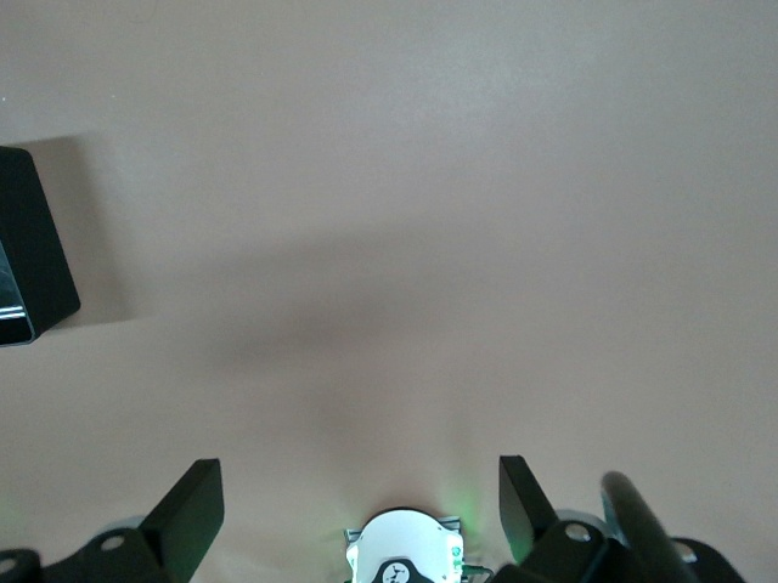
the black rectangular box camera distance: 564 mm
